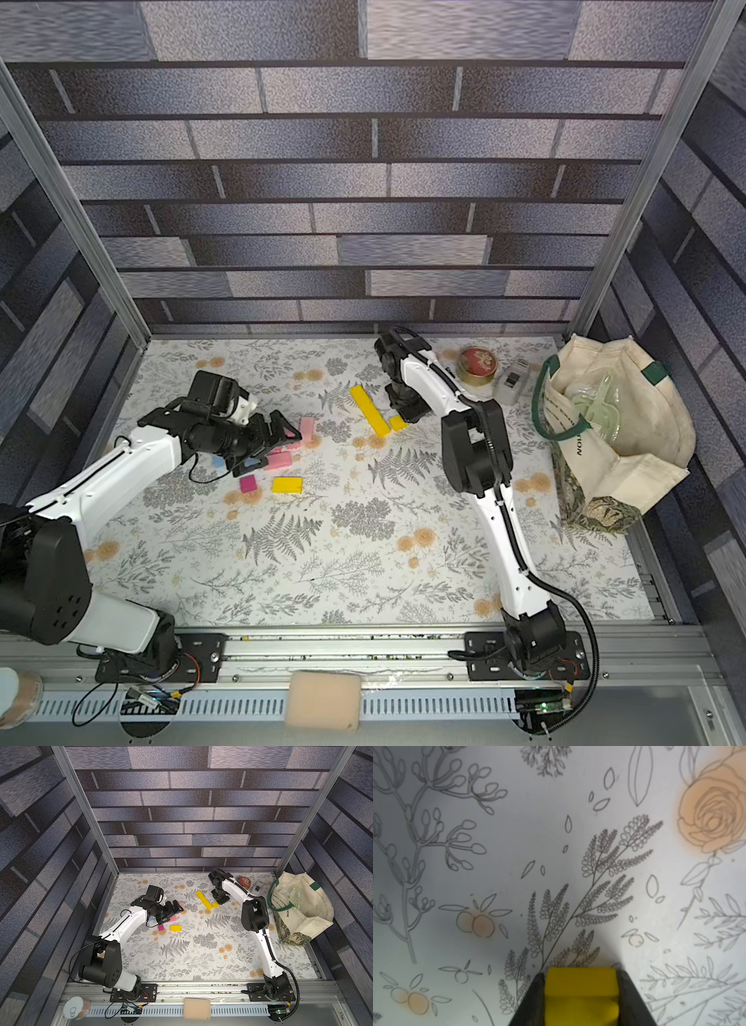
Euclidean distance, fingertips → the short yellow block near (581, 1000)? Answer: Approximately 0.013 metres.
